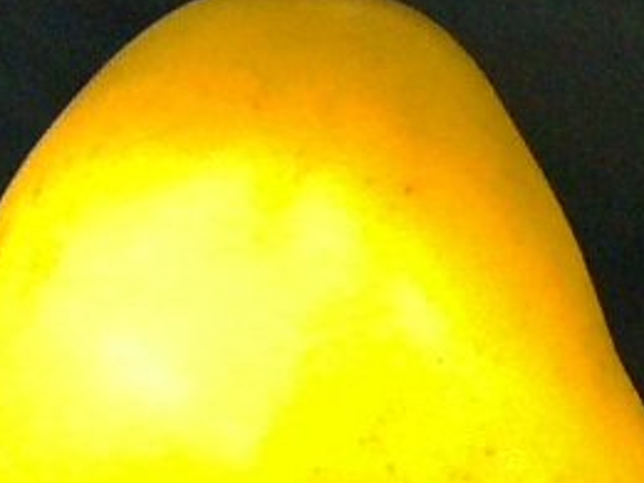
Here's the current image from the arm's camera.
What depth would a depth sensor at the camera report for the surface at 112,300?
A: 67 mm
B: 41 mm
A
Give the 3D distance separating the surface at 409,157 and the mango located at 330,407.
18 mm
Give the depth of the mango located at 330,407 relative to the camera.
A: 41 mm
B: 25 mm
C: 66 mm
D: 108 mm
C
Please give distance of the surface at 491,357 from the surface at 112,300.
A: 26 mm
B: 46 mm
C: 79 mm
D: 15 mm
A
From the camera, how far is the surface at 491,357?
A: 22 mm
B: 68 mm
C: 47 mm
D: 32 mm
B
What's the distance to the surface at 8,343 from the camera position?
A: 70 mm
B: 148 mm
A
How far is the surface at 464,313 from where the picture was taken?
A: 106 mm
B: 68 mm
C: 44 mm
B
